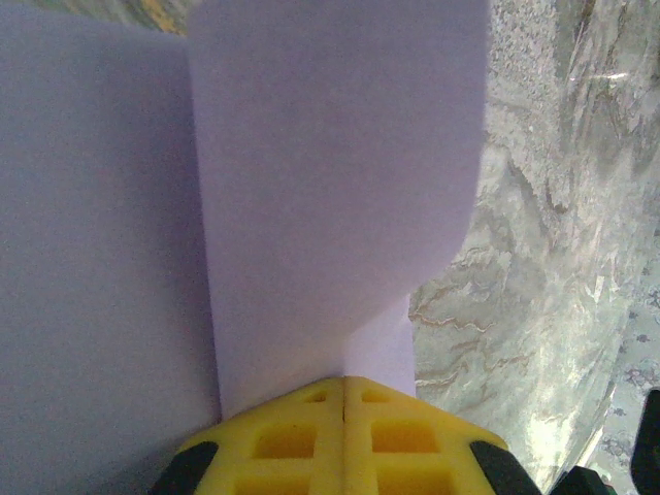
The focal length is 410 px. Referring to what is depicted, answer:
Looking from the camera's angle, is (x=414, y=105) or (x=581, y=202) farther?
(x=581, y=202)

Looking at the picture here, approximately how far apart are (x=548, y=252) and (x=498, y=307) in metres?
0.049

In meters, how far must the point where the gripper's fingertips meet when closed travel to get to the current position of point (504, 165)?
0.088

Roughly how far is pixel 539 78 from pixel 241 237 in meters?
0.120

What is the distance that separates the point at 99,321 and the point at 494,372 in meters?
0.162

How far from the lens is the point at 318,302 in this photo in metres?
0.072

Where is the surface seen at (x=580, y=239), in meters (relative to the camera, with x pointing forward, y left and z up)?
(0.222, -0.135, 0.005)

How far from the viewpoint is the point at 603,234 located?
262mm

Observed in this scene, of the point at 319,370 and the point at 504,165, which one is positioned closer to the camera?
the point at 319,370

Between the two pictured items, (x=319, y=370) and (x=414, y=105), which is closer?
(x=414, y=105)

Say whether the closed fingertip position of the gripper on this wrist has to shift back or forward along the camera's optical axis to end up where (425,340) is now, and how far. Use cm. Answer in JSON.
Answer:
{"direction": "forward", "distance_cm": 2.7}

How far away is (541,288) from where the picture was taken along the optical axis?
0.193 meters

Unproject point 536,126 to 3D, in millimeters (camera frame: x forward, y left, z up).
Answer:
(139, -70, 42)

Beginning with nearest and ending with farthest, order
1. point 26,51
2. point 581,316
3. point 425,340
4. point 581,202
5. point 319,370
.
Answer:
point 26,51
point 319,370
point 425,340
point 581,202
point 581,316

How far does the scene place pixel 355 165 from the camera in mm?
62

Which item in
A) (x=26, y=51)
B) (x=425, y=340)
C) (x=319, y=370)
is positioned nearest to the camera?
(x=26, y=51)

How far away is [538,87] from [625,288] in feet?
1.159

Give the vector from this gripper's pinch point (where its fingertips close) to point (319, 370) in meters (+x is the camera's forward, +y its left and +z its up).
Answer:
(-0.011, 0.005, 0.010)

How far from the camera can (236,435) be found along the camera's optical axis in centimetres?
6.5

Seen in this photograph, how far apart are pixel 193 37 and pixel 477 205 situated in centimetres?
9.6

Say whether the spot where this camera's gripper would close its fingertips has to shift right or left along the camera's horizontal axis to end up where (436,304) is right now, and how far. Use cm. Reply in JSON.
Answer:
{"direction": "right", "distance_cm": 2.9}

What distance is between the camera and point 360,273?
0.237ft

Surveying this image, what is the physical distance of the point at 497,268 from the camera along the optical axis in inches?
5.73

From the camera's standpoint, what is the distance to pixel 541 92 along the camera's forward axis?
0.135 m

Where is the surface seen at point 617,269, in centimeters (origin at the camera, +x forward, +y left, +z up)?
(33.1, -23.4, -1.8)

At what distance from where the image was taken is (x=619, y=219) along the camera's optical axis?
11.23 inches
